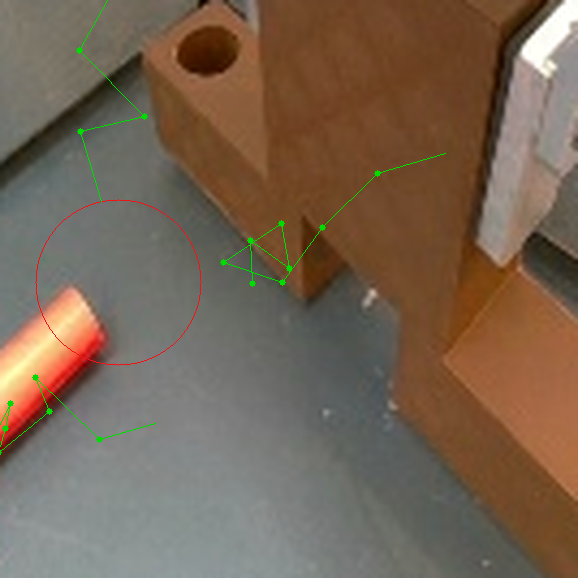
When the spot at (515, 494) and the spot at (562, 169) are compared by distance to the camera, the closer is the spot at (562, 169).
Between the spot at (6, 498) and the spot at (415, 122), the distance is 12.8 centimeters.
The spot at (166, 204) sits 22.9 centimeters from the camera.
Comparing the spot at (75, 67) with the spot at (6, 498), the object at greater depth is the spot at (75, 67).
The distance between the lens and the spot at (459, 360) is 16.4 centimeters.
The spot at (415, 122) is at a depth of 13.2 centimeters.
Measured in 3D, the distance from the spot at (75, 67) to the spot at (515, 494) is 18.3 centimeters.
